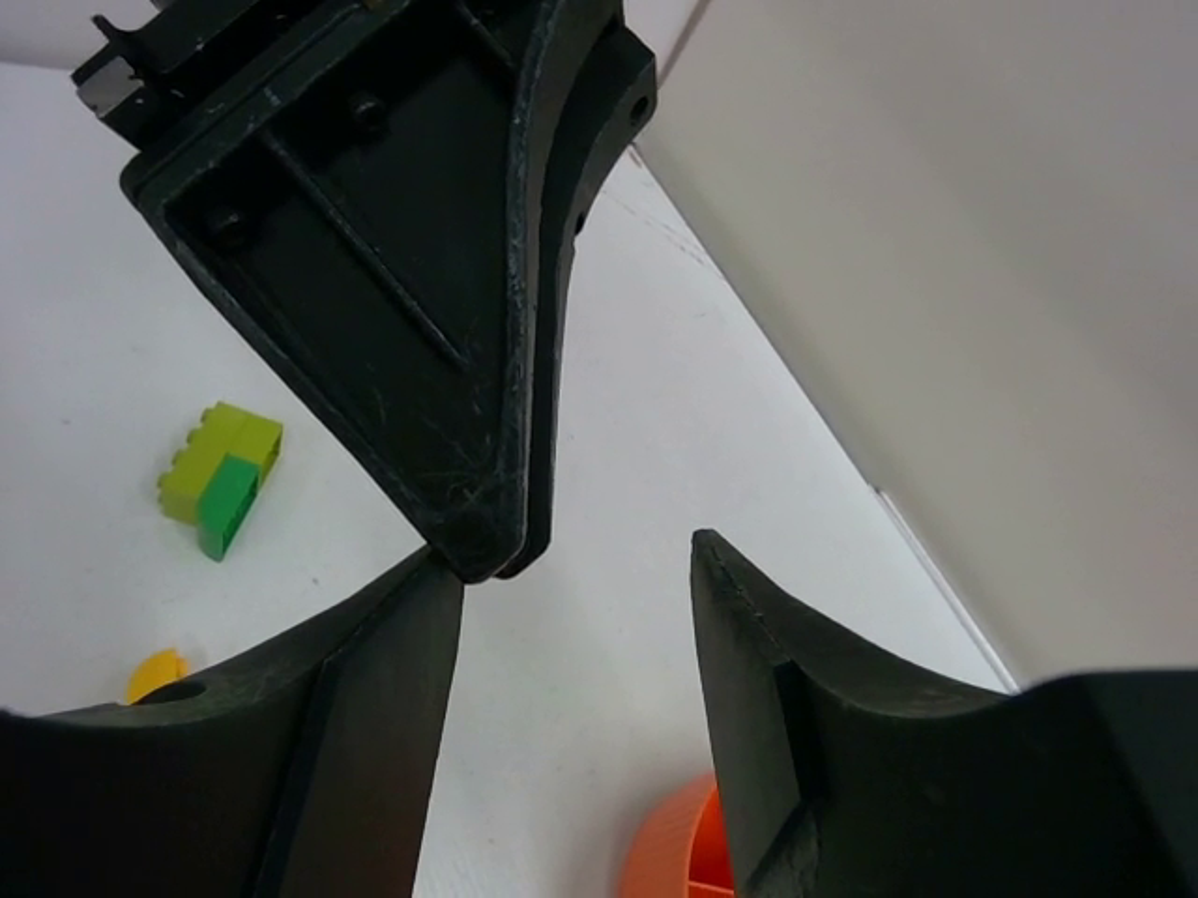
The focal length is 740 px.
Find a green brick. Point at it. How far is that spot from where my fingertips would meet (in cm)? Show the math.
Where the fingertips would meet: at (576, 550), depth ~ 14.9 cm
Green brick: at (227, 500), depth ~ 39.0 cm
Ahead = object depth - fingertip depth = 39.0 - 14.9 = 24.1 cm
Right of the fingertips ~ -19.4 cm
Down from the fingertips ~ 0.5 cm
Straight-line distance = sqrt(ahead**2 + right**2 + down**2) = sqrt(24.1**2 + (-19.4)**2 + 0.5**2) = 30.9 cm
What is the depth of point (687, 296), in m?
0.724
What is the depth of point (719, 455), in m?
0.612
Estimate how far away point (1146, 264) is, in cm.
50.2
